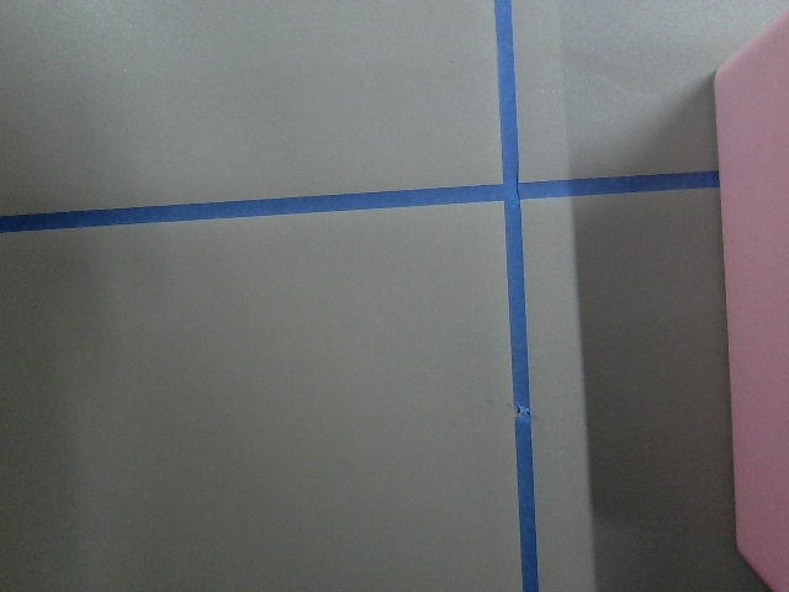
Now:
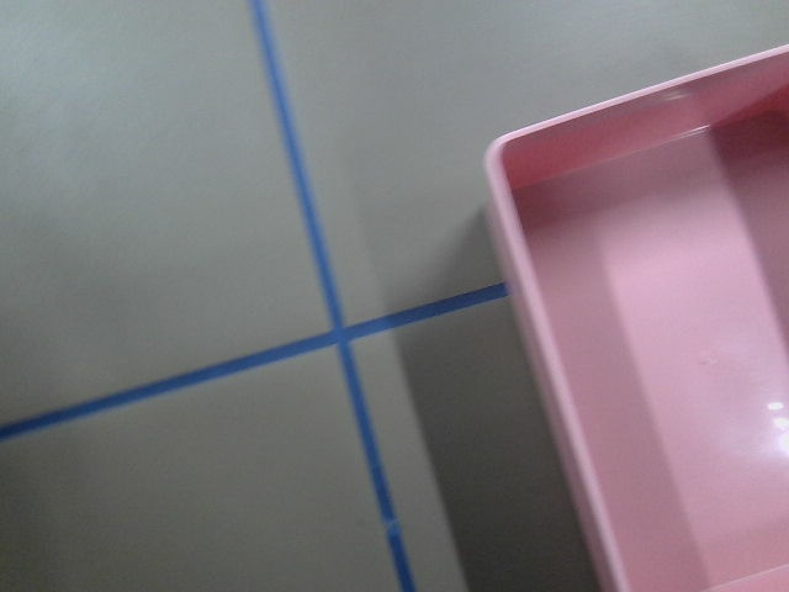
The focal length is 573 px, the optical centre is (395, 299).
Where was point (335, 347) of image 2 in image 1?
[500, 203]
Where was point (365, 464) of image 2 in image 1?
[507, 342]
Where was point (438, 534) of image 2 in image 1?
[571, 434]
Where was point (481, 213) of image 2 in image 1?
[711, 85]
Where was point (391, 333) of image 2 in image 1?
[571, 201]
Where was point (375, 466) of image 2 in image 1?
[518, 347]
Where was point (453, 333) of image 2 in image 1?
[641, 216]
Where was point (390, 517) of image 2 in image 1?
[522, 404]
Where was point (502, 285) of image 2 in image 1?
[716, 174]
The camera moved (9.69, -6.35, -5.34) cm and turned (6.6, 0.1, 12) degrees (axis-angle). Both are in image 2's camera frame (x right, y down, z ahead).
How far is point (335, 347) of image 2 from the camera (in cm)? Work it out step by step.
In image 1: (500, 203)
Lens distortion: small
With the camera's turn undone = (500, 203) rotated by (-6.6, -0.1, -12) degrees = (482, 250)
Disparity in x = 482 - 335 = 147 px
Pixels from centre = 482 - 395 = 87 px
Depth = (focal length * move right - pixels from centre * move ahead) / disparity = (573 * 9.69 - 87 * (-5.34)) / 147 = (5552.37 - (-464.58)) / 147 = 6016.95 / 147 = 40.9 cm
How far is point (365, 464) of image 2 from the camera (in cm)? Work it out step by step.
In image 1: (507, 342)
Lens distortion: small
With the camera's turn undone = (507, 342) rotated by (-6.6, -0.1, -12) degrees = (521, 384)
Disparity in x = 521 - 365 = 156 px
Pixels from centre = 521 - 395 = 126 px
Depth = (focal length * move right - pixels from centre * move ahead) / disparity = (573 * 9.69 - 126 * (-5.34)) / 156 = (5552.37 - (-672.84)) / 156 = 6225.21 / 156 = 39.9 cm
